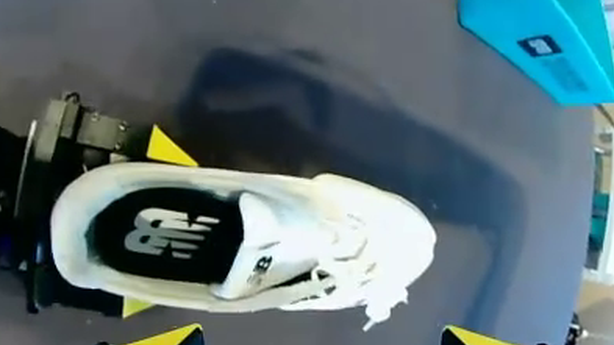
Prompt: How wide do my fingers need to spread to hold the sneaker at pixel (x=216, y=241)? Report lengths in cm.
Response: 7.1 centimetres

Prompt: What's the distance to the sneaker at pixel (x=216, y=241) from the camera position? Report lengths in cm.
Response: 21.0 centimetres

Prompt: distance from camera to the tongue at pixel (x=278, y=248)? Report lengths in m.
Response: 0.159 metres

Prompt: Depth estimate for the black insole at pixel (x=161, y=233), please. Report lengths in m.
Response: 0.189 metres

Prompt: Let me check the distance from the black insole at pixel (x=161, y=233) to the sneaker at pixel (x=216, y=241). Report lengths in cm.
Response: 3.8 centimetres

